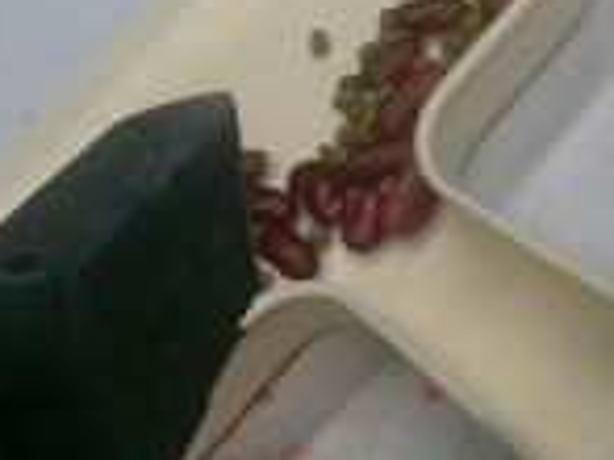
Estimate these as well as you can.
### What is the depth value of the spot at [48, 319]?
Relative to the camera, the spot at [48, 319] sits at a depth of 77 millimetres.

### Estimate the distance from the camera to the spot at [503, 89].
The distance between the lens and the spot at [503, 89] is 161 millimetres.

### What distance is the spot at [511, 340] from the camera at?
From the viewpoint of this photo, the spot at [511, 340] is 146 millimetres away.

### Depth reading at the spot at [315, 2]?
The distance from the camera to the spot at [315, 2] is 203 millimetres.

